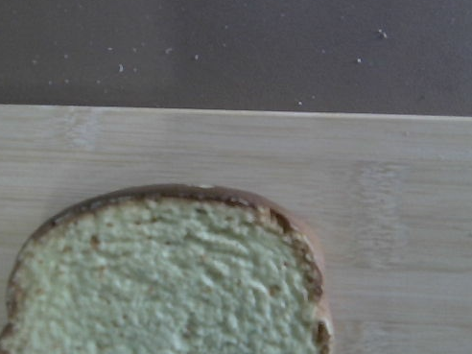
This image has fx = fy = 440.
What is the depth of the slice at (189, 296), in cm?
14.2
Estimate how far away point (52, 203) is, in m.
0.16
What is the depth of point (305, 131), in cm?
15.9
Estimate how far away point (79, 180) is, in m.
0.16
